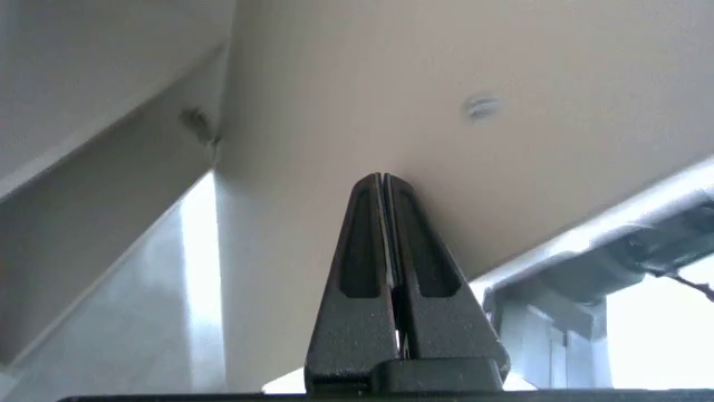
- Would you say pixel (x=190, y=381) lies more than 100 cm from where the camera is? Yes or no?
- No.
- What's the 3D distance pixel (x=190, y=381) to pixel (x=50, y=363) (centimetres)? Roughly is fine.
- About 21 cm.
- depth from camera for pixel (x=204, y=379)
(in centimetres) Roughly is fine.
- About 64 cm.
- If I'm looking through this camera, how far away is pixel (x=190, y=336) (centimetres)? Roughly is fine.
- About 66 cm.
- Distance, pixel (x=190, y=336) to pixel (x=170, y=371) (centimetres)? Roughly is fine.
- About 6 cm.
